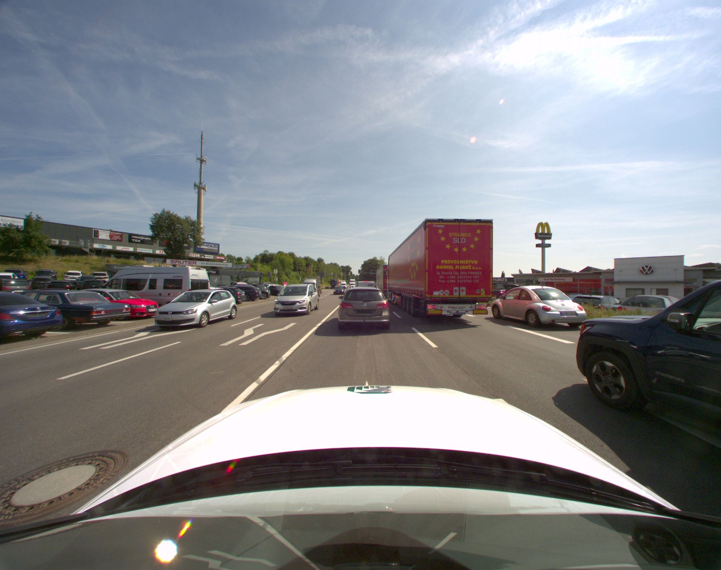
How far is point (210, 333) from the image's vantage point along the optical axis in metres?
9.25

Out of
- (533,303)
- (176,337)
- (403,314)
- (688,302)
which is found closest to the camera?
(688,302)

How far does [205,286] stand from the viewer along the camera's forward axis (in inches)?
655

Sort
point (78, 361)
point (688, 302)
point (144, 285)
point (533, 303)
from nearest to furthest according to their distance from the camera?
point (688, 302)
point (78, 361)
point (533, 303)
point (144, 285)

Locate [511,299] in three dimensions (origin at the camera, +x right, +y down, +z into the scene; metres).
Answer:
(6.13, 0.64, 11.31)

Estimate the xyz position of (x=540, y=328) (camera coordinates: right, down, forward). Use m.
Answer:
(5.98, 1.53, 9.24)

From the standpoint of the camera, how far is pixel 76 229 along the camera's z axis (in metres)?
58.8

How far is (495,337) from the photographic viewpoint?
25.2ft

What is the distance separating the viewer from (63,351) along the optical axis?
660 centimetres

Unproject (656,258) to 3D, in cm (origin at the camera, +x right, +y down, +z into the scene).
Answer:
(2665, -228, 2473)

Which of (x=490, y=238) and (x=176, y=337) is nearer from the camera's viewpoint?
(x=176, y=337)

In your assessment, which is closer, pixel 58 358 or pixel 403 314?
pixel 58 358

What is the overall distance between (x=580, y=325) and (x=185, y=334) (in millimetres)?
10216

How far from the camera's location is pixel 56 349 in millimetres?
7035

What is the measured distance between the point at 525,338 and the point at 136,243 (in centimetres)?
8659

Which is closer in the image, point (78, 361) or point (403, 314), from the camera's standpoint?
point (78, 361)

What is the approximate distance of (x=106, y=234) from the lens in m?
62.8

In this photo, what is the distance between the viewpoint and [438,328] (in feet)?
31.5

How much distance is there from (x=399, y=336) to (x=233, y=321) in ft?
26.1

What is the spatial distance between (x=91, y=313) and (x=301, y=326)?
7774 millimetres

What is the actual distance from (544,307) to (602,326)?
652cm

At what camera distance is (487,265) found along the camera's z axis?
10.2 metres

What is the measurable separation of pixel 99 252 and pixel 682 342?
87.4 meters
